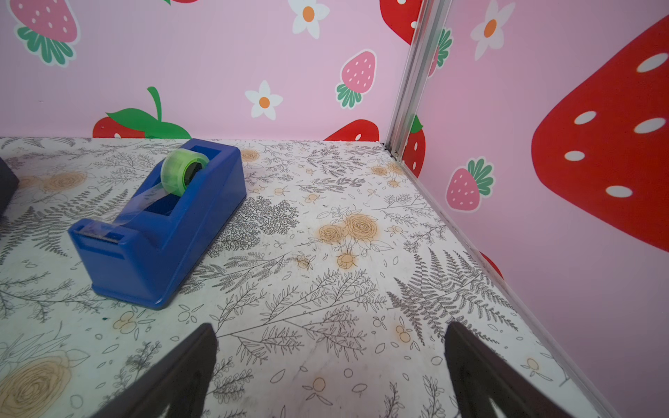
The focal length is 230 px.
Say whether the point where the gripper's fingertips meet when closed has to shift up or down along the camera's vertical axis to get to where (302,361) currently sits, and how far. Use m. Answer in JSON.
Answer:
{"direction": "down", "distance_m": 0.060}

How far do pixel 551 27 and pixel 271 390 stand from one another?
40.9cm

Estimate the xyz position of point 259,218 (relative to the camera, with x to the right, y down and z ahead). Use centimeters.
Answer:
(-8.5, 1.7, 28.1)

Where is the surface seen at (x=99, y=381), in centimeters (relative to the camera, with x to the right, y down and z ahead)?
(-15.0, 10.9, 15.2)

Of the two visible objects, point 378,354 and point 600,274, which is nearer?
point 378,354

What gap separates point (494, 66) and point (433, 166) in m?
0.165

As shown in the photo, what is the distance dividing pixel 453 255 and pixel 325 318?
16.9 cm

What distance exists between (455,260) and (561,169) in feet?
0.448

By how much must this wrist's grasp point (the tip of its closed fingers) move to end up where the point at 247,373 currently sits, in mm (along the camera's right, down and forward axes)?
(-58, 62, 71)

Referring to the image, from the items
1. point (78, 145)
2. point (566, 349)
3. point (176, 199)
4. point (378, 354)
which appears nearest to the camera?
point (378, 354)

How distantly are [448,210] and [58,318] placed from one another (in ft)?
1.540

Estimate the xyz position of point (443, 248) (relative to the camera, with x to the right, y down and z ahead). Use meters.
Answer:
(0.136, 0.051, 0.283)

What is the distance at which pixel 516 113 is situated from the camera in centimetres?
28.4

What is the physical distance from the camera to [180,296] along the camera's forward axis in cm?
19.9

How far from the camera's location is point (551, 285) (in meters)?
0.251

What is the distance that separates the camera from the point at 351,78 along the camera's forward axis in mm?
442

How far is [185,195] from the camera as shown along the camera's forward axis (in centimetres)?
20.3

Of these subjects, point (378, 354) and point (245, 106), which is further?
point (245, 106)

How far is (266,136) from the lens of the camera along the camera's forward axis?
0.460 metres

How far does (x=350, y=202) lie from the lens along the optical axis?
32.6 centimetres

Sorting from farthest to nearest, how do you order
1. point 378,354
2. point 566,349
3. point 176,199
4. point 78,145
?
point 78,145 → point 566,349 → point 176,199 → point 378,354

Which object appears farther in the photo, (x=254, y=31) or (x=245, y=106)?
(x=245, y=106)

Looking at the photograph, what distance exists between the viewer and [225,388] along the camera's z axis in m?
0.157

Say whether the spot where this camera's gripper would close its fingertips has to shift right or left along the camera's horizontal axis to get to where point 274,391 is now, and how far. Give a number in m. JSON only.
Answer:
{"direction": "left", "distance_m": 0.037}

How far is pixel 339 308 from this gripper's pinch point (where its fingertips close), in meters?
0.122

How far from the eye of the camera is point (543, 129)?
25.7 cm

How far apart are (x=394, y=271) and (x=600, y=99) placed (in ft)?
0.783
